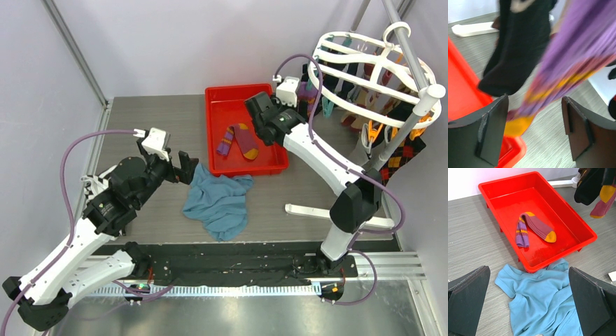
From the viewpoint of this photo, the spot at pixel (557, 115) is 43.9 centimeters away.
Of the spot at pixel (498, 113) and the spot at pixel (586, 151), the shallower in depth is the spot at pixel (586, 151).
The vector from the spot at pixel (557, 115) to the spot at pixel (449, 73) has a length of 34.0 centimeters.
